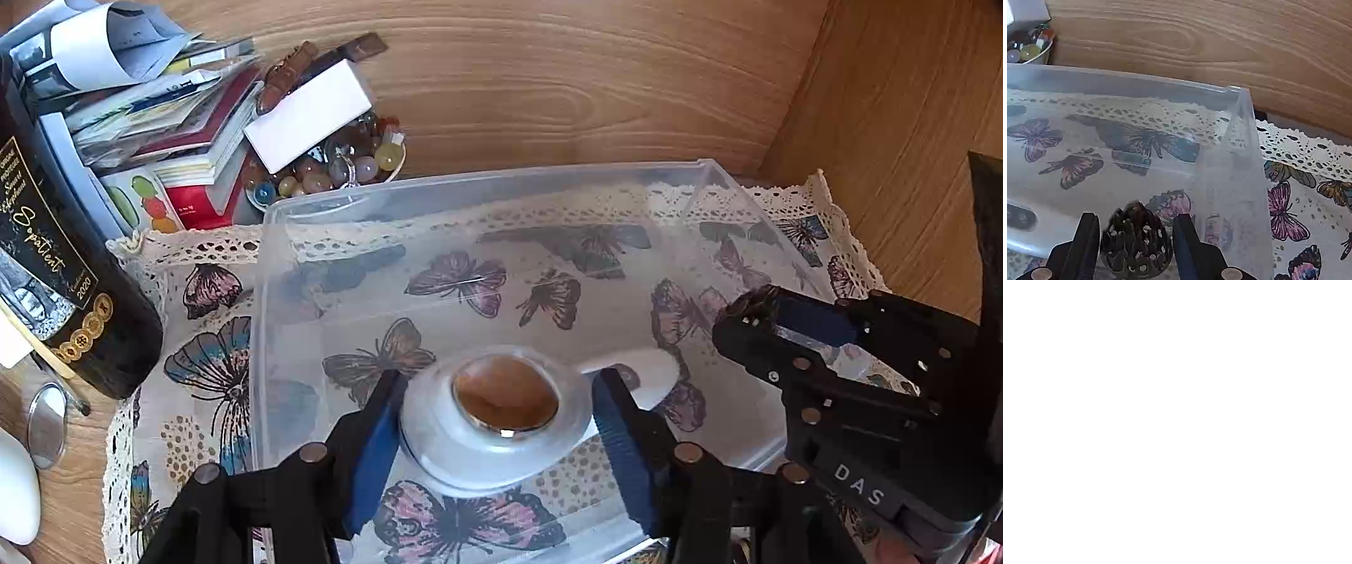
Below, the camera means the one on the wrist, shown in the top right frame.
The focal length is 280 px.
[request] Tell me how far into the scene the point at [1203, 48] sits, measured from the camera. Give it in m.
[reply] 0.281 meters
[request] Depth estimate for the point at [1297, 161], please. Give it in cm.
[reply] 24.0 centimeters
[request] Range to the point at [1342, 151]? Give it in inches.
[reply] 9.3 inches
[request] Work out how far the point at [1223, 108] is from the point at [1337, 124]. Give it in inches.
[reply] 7.9 inches
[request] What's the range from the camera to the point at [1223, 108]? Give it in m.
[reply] 0.193 meters
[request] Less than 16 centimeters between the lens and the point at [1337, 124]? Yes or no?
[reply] No
